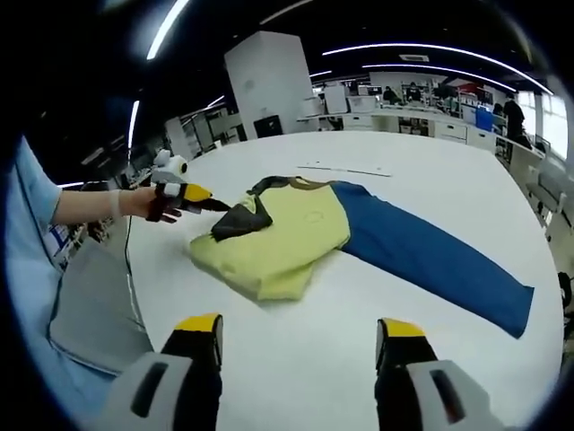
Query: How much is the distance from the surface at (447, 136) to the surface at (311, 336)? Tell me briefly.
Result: Close to 226.7 centimetres.
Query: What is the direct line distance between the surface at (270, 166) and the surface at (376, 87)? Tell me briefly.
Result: I'd say 643.1 centimetres.
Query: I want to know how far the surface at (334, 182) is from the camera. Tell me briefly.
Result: The surface at (334, 182) sits about 39.5 centimetres away.
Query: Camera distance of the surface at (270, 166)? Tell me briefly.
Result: About 65.3 centimetres from the camera.
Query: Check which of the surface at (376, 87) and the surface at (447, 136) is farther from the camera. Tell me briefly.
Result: It would be the surface at (376, 87).
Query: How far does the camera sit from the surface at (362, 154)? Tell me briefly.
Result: Maybe 56.4 centimetres.
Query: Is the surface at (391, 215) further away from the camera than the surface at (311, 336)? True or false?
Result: true
